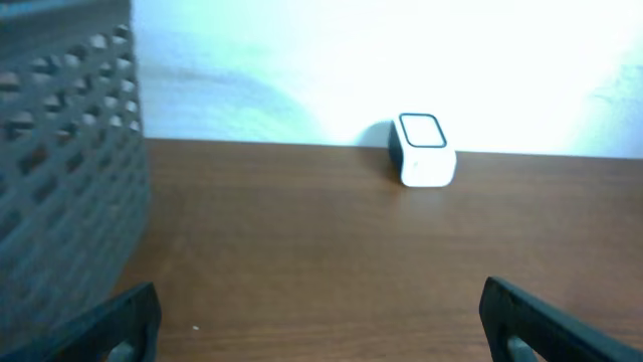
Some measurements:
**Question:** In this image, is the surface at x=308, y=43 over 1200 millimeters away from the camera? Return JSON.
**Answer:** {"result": false}

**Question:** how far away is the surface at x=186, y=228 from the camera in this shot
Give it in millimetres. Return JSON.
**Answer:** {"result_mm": 429}

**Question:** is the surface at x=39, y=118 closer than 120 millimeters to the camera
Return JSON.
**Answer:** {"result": false}

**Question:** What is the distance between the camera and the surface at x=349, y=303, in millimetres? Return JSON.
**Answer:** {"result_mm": 356}

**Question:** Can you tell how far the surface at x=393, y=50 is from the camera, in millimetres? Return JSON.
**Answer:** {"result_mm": 564}

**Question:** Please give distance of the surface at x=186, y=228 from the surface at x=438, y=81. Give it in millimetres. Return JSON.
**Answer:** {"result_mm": 493}

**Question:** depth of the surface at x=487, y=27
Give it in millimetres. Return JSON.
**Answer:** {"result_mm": 551}

